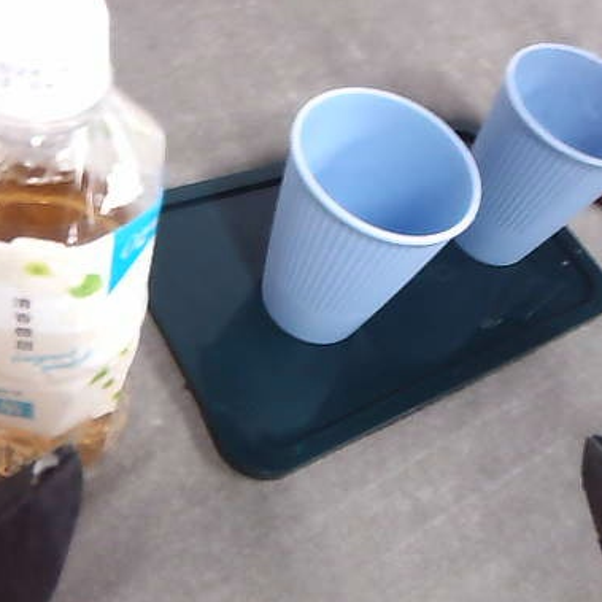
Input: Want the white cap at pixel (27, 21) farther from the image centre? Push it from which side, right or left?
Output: right
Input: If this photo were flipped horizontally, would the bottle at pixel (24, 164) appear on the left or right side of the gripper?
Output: right
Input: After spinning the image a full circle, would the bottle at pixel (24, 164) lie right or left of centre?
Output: left
